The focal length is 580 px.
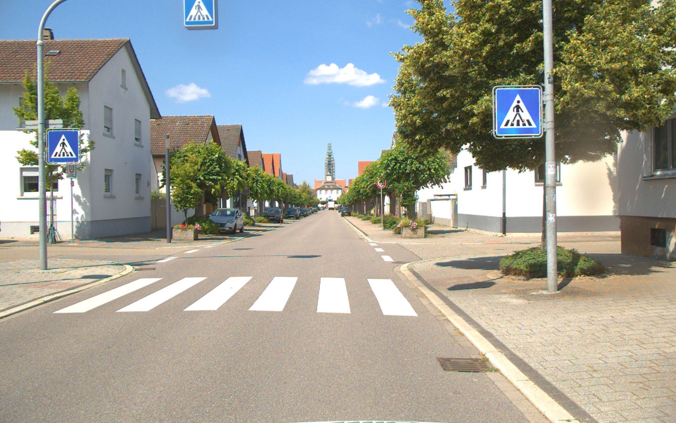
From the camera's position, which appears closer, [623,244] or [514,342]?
[514,342]

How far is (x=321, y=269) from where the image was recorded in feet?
46.1

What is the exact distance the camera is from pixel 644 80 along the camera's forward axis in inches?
408

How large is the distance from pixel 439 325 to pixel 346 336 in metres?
1.44

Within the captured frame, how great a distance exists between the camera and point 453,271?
1316 cm

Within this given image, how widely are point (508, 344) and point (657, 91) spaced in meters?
7.25

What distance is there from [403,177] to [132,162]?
1438 cm

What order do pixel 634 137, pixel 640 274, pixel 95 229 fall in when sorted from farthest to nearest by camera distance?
1. pixel 95 229
2. pixel 634 137
3. pixel 640 274

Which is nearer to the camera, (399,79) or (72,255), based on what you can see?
(399,79)

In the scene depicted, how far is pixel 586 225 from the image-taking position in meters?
25.7

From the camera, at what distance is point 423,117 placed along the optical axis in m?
12.5

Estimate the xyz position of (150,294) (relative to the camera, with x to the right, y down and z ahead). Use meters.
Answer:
(-3.44, 1.45, 10.64)

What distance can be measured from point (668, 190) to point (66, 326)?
40.3 feet

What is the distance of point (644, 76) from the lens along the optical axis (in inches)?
430

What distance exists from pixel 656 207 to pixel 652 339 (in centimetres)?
809

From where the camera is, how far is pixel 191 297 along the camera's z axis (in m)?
10.1

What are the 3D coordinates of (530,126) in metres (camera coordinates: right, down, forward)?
(3.19, -1.35, 9.50)

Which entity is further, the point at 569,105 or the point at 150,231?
the point at 150,231

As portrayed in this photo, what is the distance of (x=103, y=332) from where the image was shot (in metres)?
7.40

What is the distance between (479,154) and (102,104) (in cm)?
2023

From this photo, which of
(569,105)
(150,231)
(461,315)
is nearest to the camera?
(461,315)

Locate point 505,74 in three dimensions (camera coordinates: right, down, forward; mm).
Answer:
(3496, -2737, 11980)

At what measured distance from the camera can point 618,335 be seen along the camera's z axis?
21.8 ft
